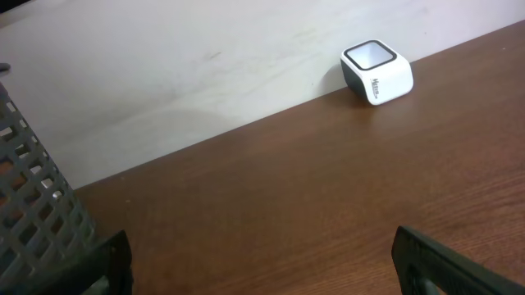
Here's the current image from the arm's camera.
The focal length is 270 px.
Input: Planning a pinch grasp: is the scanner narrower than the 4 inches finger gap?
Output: Nope.
